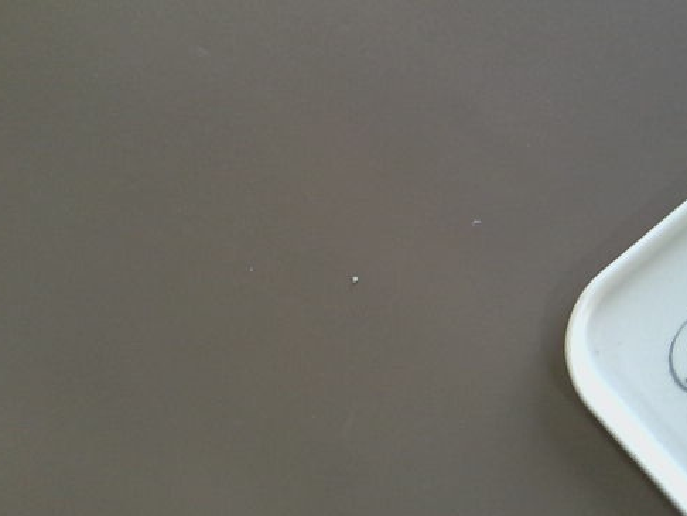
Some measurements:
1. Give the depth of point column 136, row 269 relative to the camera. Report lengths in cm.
Roughly 27.7 cm.
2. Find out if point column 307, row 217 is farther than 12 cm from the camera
Yes.
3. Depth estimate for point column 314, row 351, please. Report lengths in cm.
That's 26.3 cm.
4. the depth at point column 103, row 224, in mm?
Its depth is about 278 mm.
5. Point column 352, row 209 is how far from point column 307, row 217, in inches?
0.7 in
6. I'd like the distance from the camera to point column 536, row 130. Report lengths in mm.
Roughly 243 mm from the viewpoint.
